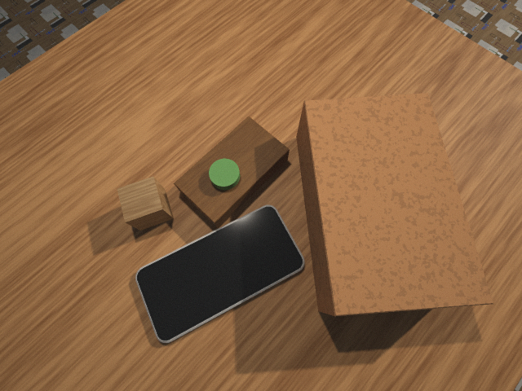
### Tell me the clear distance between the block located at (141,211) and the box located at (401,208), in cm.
13.8

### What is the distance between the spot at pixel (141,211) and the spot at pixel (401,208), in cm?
22.6

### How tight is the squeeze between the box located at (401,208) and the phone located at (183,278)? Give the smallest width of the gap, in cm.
0.8

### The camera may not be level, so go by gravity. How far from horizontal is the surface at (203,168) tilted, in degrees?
0

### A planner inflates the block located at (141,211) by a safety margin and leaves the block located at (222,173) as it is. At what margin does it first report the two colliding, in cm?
1.4

